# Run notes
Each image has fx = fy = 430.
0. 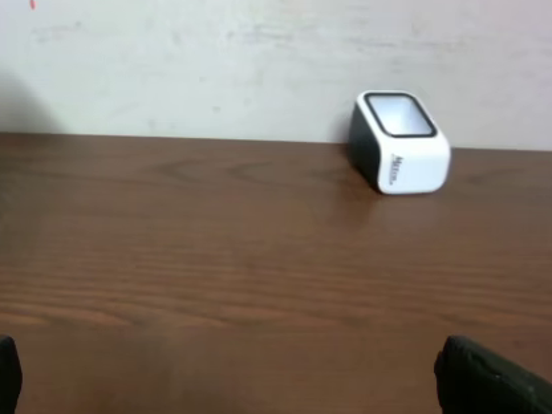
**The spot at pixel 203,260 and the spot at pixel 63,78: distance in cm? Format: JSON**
{"result_cm": 34.4}

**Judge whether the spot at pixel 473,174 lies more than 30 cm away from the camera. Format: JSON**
{"result": true}

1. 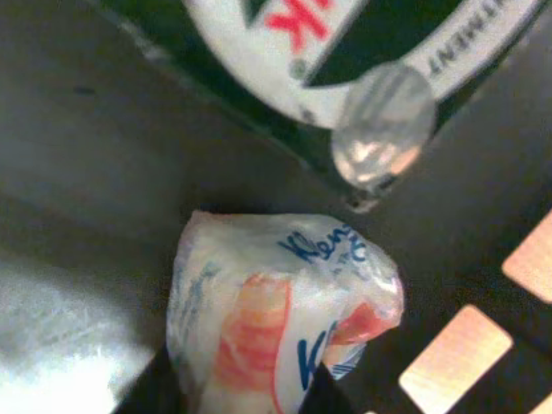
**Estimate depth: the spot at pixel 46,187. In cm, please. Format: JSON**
{"result_cm": 6.8}

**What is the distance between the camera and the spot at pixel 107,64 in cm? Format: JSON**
{"result_cm": 6.3}

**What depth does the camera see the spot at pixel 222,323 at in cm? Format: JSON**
{"result_cm": 6.4}

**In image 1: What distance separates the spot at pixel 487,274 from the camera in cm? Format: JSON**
{"result_cm": 10.5}

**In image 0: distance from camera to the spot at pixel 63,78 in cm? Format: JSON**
{"result_cm": 53.5}

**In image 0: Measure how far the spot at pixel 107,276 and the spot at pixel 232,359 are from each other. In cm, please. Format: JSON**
{"result_cm": 12.9}

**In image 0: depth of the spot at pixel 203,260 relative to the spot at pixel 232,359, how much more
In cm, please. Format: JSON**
{"result_cm": 8.3}

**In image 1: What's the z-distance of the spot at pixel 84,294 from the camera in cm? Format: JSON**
{"result_cm": 8.0}

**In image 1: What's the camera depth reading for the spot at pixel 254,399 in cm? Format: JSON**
{"result_cm": 6.4}

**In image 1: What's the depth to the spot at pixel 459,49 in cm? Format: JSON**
{"result_cm": 6.4}

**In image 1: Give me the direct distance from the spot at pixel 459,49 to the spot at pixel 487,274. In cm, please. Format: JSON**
{"result_cm": 6.0}

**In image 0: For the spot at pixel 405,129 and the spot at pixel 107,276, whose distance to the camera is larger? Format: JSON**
{"result": "spot at pixel 405,129"}

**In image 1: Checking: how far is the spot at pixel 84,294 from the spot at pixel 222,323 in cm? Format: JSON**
{"result_cm": 3.3}

